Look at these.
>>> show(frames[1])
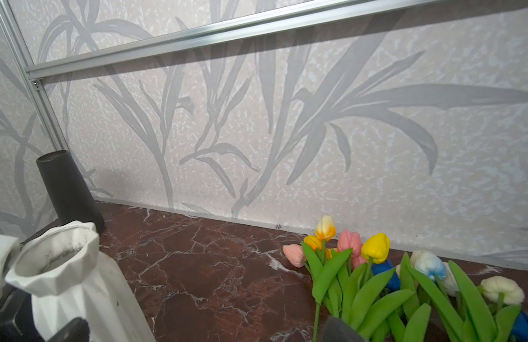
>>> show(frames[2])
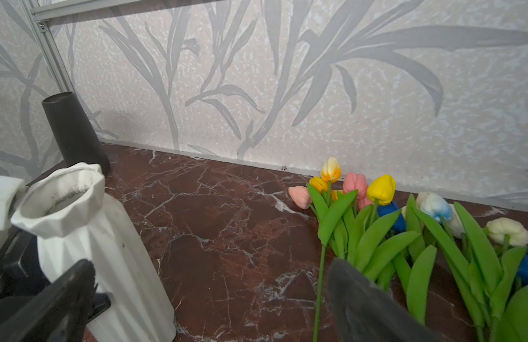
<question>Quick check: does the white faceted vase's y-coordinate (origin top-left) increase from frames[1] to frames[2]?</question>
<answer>no</answer>
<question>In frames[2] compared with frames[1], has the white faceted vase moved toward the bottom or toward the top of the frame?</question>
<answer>toward the top</answer>
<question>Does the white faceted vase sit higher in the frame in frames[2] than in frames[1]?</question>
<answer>yes</answer>
